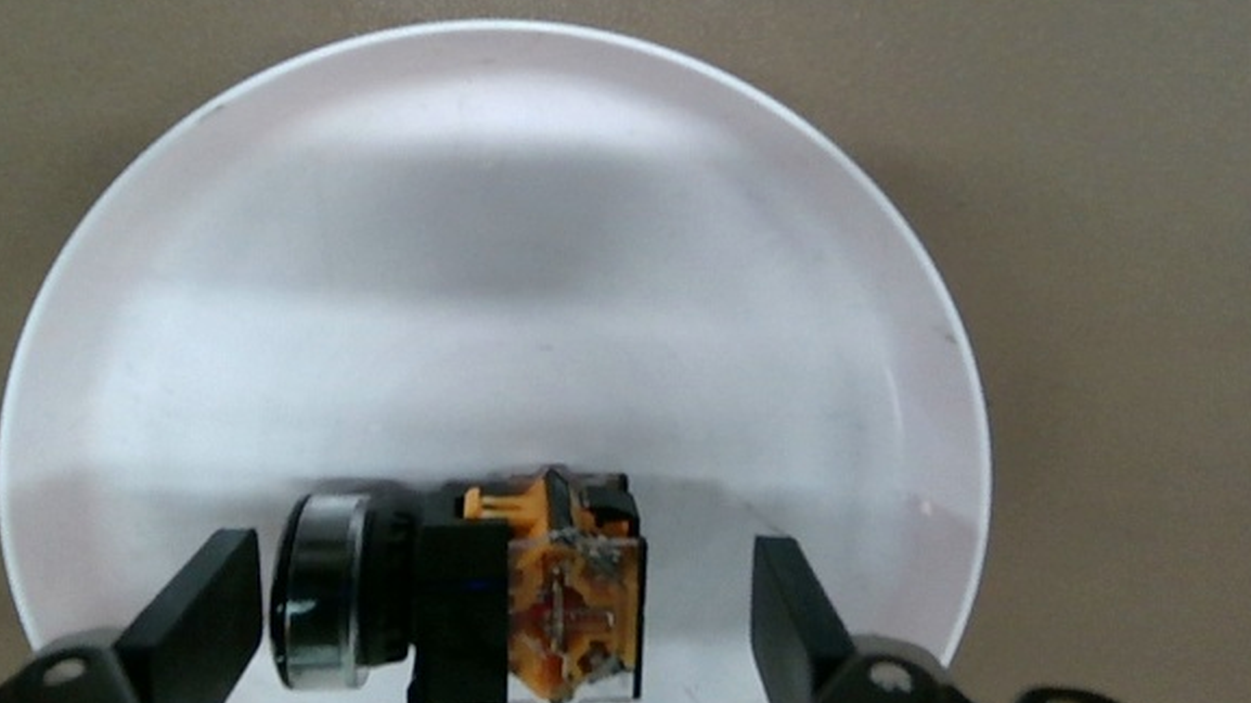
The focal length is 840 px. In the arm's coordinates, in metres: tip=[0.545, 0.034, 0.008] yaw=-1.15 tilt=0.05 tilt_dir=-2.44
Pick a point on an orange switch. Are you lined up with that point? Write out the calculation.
Orange switch: pixel (521, 595)
Going straight down, the gripper lands at: (513, 556)
Gap right in the picture ≈ 0.002 m
Gap up in the picture ≈ -0.001 m
Picture right, in the arm's axes = (cos(yaw), sin(yaw)) = (cos(-1.15), sin(-1.15)) = (0.408, -0.913)
Picture up, in the arm's axes = (-sin(yaw), cos(yaw)) = (0.913, 0.408)
Move = gap right × picture right + gap up × picture up = 0.002 × (0.408, -0.913) + (-0.001) × (0.913, 0.408) = (0.000, -0.002) m
Goal = tip + move = (0.545, 0.034) + (0.000, -0.002) = (0.545, 0.032) m
Length of the move = √(0.000² + (-0.002)²) = 0.002 m
Lined up (within 0.02 m)? 0.002 < 0.02, so yes
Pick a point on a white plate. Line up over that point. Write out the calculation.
White plate: pixel (499, 226)
Going straight down, the gripper lands at: (513, 556)
Gap right in the picture ≈ -0.002 m
Gap up in the picture ≈ 0.064 m
Picture right, in the arm's axes = (cos(yaw), sin(yaw)) = (cos(-1.15), sin(-1.15)) = (0.408, -0.913)
Picture up, in the arm's axes = (-sin(yaw), cos(yaw)) = (0.913, 0.408)
Move = gap right × picture right + gap up × picture up = -0.002 × (0.408, -0.913) + 0.064 × (0.913, 0.408) = (0.058, 0.028) m
Goal = tip + move = (0.545, 0.034) + (0.058, 0.028) = (0.603, 0.062) m
Length of the move = √(0.058² + 0.028²) = 0.064 m
Lined up already (within 0.02 m)? 0.064 ≥ 0.02, so no
